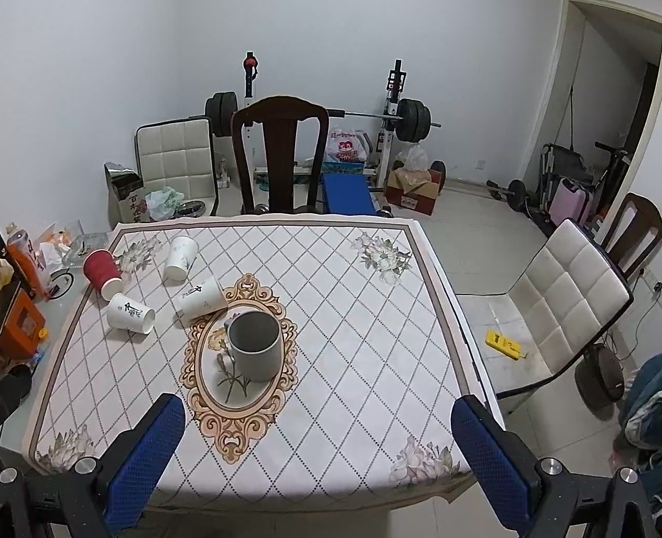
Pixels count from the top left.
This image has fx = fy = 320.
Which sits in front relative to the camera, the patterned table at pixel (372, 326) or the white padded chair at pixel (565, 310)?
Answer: the patterned table
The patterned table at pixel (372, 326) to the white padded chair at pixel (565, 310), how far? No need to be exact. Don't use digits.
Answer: seventy-four centimetres
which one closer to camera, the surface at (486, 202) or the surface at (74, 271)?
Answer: the surface at (74, 271)
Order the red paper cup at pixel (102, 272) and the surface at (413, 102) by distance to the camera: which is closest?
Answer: the red paper cup at pixel (102, 272)
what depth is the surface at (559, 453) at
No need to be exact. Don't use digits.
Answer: one hundred two centimetres
